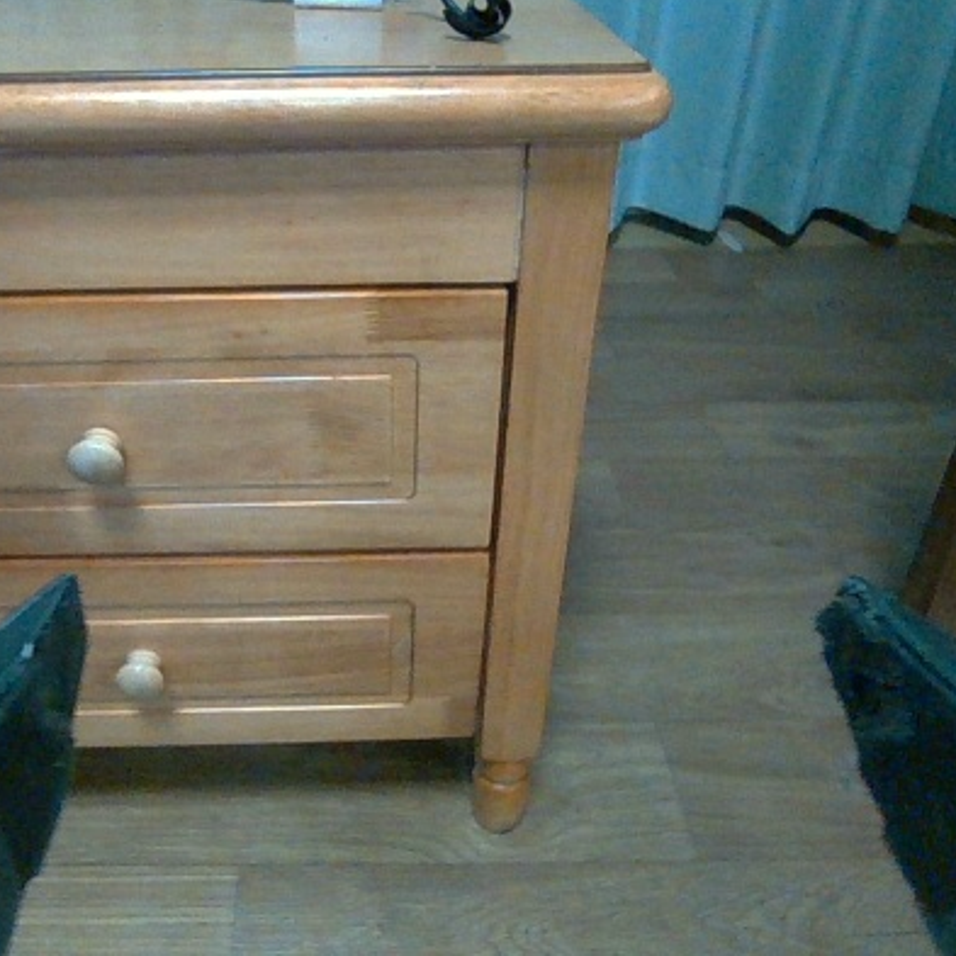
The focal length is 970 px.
(1) How close are the fingertips to the drawer at <322, 419>, distance-wise? (in cm) No need to be exact.
Solution: 37 cm
